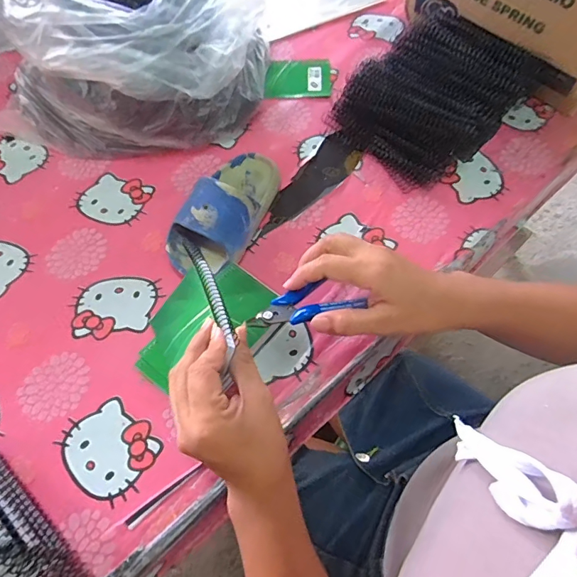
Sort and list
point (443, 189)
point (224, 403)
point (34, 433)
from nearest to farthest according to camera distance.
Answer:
point (224, 403) → point (34, 433) → point (443, 189)

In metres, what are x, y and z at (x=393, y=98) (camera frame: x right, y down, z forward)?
(0.128, -0.233, 0.546)

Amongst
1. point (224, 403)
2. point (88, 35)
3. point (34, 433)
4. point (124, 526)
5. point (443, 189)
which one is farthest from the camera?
point (443, 189)

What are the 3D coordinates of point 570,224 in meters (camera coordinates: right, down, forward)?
(0.972, -0.221, 1.536)

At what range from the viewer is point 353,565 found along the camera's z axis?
466 mm

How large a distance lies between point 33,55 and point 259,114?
26.2 cm

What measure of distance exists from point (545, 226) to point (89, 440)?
1578 millimetres

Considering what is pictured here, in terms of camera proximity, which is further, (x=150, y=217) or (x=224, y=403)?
(x=150, y=217)

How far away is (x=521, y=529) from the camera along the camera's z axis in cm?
21.7

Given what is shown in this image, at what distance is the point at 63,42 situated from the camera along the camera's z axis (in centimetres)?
46.1

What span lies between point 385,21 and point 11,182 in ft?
1.941

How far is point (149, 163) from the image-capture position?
1.850ft

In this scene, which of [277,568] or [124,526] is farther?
[124,526]

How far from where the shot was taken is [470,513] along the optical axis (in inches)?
9.51

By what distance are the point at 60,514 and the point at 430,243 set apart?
0.444 meters

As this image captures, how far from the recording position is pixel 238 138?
579 millimetres

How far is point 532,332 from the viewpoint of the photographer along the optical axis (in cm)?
35.8

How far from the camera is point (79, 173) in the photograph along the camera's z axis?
0.560 metres

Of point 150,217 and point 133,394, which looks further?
point 150,217

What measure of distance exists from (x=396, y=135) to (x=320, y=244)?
0.845 feet

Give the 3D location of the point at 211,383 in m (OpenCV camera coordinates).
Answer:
(-0.050, 0.062, 0.292)

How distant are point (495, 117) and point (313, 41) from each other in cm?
31.8

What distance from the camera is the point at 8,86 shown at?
0.644 meters
